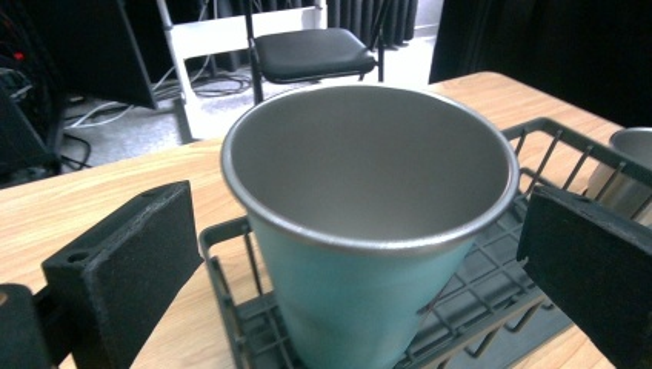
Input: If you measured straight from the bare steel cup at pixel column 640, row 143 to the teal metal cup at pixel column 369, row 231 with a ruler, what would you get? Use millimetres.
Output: 243
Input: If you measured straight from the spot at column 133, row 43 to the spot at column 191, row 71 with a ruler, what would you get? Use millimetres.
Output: 605
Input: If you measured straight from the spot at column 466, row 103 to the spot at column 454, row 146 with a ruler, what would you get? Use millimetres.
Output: 381
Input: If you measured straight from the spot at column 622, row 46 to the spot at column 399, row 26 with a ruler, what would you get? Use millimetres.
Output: 1283
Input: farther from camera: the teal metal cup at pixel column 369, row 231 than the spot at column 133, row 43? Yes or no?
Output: No.
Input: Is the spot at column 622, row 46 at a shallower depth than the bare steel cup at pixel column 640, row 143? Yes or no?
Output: No.
